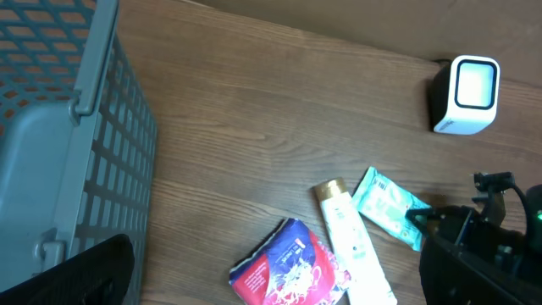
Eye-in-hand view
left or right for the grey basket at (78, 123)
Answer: left
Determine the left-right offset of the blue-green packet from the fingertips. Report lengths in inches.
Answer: right: 7.3
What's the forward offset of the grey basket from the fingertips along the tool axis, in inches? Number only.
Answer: 4.9
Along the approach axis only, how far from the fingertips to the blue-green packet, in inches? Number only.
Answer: 12.0
